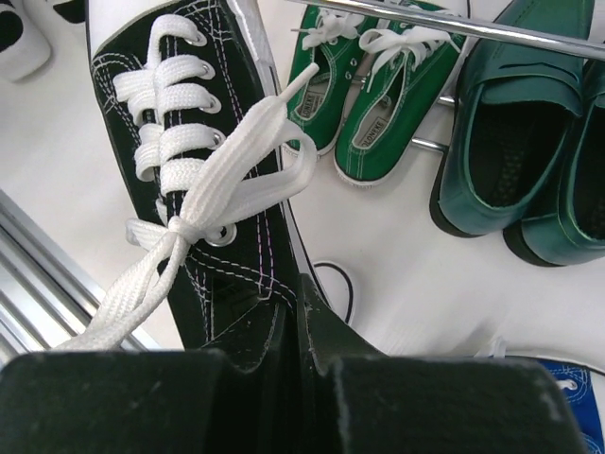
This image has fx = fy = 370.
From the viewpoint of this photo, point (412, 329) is 0.380 m away.
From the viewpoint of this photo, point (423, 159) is 0.421 m away.
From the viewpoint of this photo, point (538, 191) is 0.307 m away.
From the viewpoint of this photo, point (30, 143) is 0.479 m away.
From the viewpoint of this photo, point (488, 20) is 0.454 m away.
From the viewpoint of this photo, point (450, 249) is 0.395 m away.
